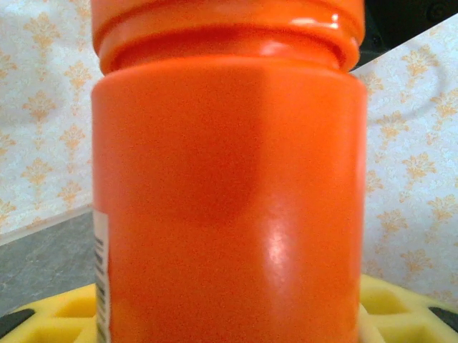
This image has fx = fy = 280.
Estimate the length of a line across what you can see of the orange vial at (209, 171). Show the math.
Actual span ≈ 5.2 cm
Opposite edges: (93, 171), (364, 171)
Span in pixels = 364 − 93 = 271 px
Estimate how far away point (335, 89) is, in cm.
4.8
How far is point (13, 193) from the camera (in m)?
0.500
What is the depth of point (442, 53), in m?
0.494
